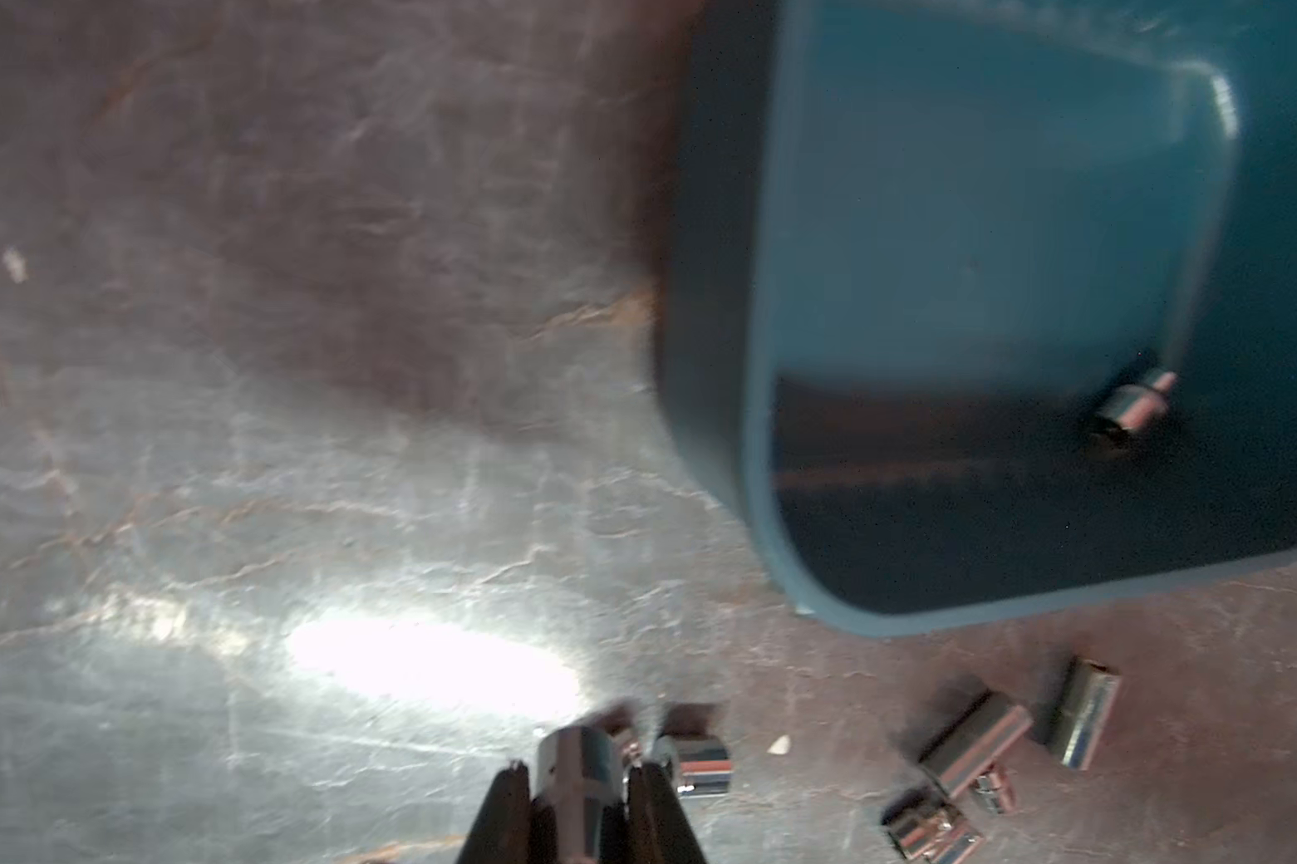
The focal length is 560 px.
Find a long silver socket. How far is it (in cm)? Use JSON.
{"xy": [1092, 685], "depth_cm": 26.0}
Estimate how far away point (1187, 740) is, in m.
0.320
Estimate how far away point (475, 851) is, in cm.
6.8
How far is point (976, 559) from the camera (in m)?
0.154
